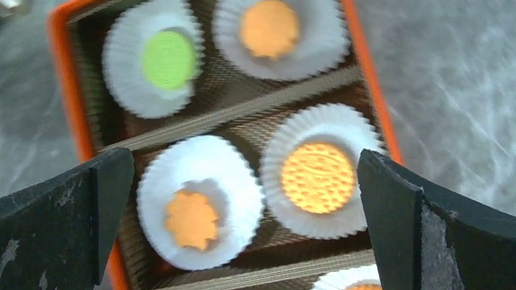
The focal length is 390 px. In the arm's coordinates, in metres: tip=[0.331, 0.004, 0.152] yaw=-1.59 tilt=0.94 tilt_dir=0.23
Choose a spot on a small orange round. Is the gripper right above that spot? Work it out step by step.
Small orange round: pixel (318, 169)
Going straight down, the gripper lands at: (311, 141)
Error right in the image ≈ 0.005 m
Error up in the image ≈ -0.018 m
Image right, in the arm's axes = (cos(yaw), sin(yaw)) = (cos(-1.59), sin(-1.59)) = (-0.019, -1.000)
Image up, in the arm's axes = (-sin(yaw), cos(yaw)) = (1.000, -0.019)
Move = error right · image right + error up · image up = 0.005 · (-0.019, -1.000) + (-0.018) · (1.000, -0.019) = (-0.018, -0.005) m
Goal = tip + move = (0.331, 0.004) + (-0.018, -0.005) = (0.313, -0.001) m
Distance to move = √((-0.018)² + (-0.005)²) = 0.019 m
Lined up (within 0.02 m)? 0.019 < 0.02, so yes
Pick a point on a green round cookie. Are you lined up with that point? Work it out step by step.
Green round cookie: pixel (169, 61)
Going straight down, the gripper lands at: (311, 141)
Error right in the image ≈ -0.106 m
Error up in the image ≈ 0.059 m
Image right, in the arm's axes = (cos(yaw), sin(yaw)) = (cos(-1.59), sin(-1.59)) = (-0.019, -1.000)
Image up, in the arm's axes = (-sin(yaw), cos(yaw)) = (1.000, -0.019)
Move = error right · image right + error up · image up = -0.106 · (-0.019, -1.000) + 0.059 · (1.000, -0.019) = (0.061, 0.105) m
Goal = tip + move = (0.331, 0.004) + (0.061, 0.105) = (0.392, 0.109) m
Distance to move = √(0.061² + 0.105²) = 0.121 m
Lined up (within 0.02 m)? 0.121 ≥ 0.02, so no
